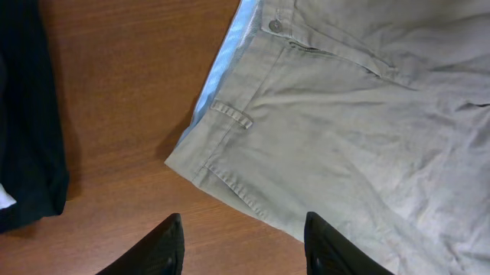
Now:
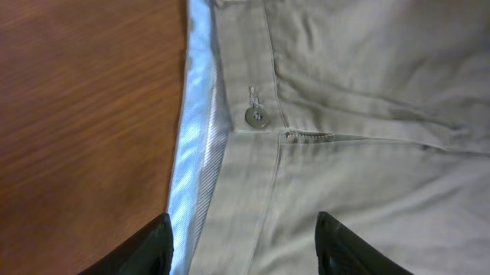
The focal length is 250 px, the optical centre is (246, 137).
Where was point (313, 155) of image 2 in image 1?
[301, 56]
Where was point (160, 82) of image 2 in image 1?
out of view
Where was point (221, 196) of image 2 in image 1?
[244, 62]
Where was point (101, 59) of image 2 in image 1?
out of view
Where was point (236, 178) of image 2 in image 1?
[254, 55]
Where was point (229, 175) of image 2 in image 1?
[251, 52]
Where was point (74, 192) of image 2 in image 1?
[170, 37]
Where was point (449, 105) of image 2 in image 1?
[394, 53]
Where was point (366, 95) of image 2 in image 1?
[343, 32]
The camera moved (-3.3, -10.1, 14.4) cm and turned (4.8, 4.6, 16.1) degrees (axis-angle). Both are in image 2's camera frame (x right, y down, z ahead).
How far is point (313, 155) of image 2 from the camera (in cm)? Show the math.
Same point in image 1: (301, 56)
Lens distortion: small
With the camera's turn undone = (301, 56) rotated by (-4.8, -4.6, -16.1) degrees = (259, 70)
Parallax in y = 70 - 155 = -85 px
Pixels from centre = 70 - 137 = -67 px
Depth = (focal length × move down - pixels from centre × move ahead) / parallax = (250 × (-10.1) - (-67) × 14.4) / (-85) = (-2525 - (-964.8)) / (-85) = -1560.2 / (-85) = 18.4 cm
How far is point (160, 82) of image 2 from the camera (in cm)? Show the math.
Same point in image 1: out of view, so can't triangulate
Depth ≈ 17.7 cm
